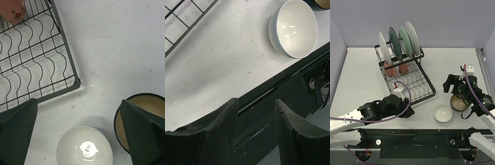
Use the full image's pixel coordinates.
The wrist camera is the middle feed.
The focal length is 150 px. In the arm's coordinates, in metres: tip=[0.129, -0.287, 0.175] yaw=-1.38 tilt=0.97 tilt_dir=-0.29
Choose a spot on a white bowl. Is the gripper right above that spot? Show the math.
White bowl: pixel (293, 29)
Where the gripper would land: (211, 88)
Gap right in the image: about 0.189 m
Gap up in the image: about 0.136 m
Image right, in the arm's axes = (cos(yaw), sin(yaw)) = (cos(-1.38), sin(-1.38)) = (0.190, -0.982)
Image up, in the arm's axes = (-sin(yaw), cos(yaw)) = (0.982, 0.190)
Move = gap right * image right + gap up * image up = 0.189 * (0.190, -0.982) + 0.136 * (0.982, 0.190) = (0.169, -0.160) m
Target = tip + move = (0.129, -0.287) + (0.169, -0.160) = (0.298, -0.447) m
Length of the move = sqrt(0.169^2 + (-0.160)^2) = 0.233 m
Lined up (within 0.02 m)? 0.233 >= 0.02, so no
